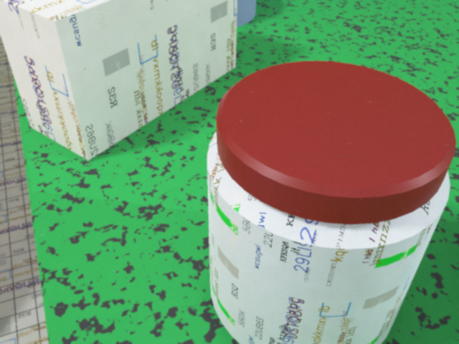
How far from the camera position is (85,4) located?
0.256 metres

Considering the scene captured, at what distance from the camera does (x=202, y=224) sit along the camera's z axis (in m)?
0.260

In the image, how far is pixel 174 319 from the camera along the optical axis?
0.704ft

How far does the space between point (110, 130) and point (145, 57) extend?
54 millimetres

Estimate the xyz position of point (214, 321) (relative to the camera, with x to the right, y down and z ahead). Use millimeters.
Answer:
(-7, 69, 214)

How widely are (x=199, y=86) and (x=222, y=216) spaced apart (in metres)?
0.224

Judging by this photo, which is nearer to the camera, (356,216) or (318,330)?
(356,216)

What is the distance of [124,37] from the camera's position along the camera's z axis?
11.16 inches

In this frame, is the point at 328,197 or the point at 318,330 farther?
the point at 318,330

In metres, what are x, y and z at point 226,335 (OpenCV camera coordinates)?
(-0.001, 0.074, 0.209)

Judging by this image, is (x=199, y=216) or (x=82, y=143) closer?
(x=199, y=216)

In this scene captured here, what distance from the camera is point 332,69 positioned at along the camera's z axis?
18.4 cm

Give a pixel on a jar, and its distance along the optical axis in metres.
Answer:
[322, 201], 0.133 metres

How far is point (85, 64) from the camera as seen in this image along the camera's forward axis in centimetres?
26.8

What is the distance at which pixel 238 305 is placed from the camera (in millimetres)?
183

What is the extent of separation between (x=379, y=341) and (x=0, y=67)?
90.74 inches

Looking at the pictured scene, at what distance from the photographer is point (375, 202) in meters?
0.133
